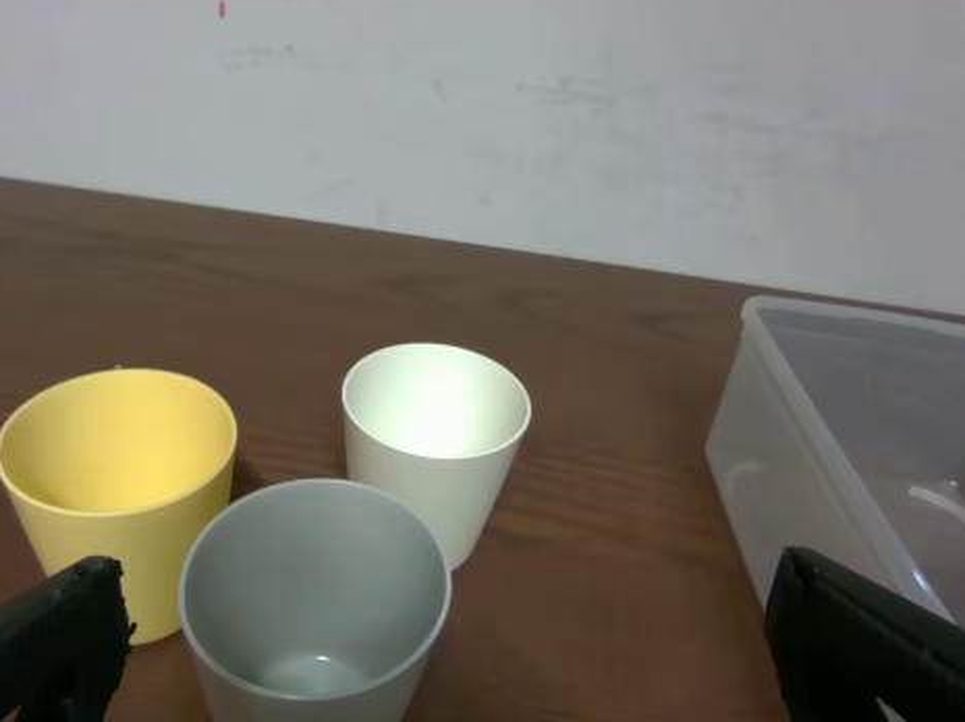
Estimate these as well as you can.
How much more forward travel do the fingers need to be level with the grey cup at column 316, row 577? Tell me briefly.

Something like 10.9 centimeters.

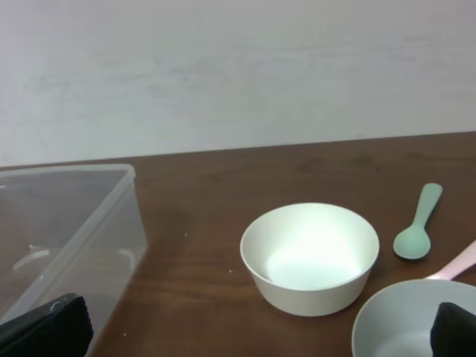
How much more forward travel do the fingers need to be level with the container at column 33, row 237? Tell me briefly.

Something like 28.6 centimeters.

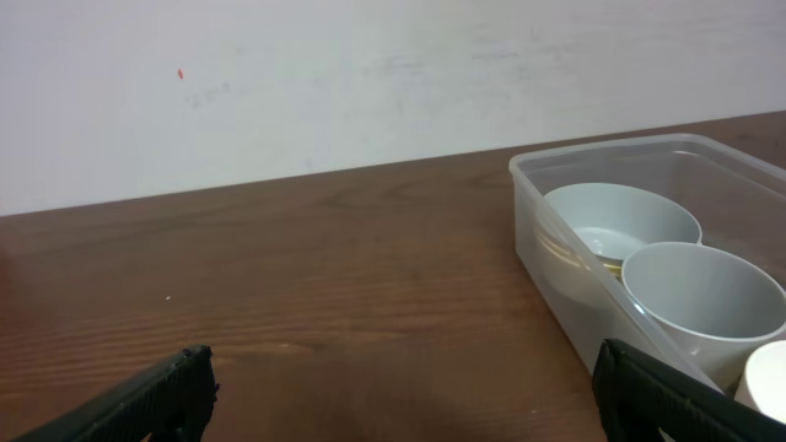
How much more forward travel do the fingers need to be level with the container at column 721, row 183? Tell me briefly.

Something like 23.6 centimeters.

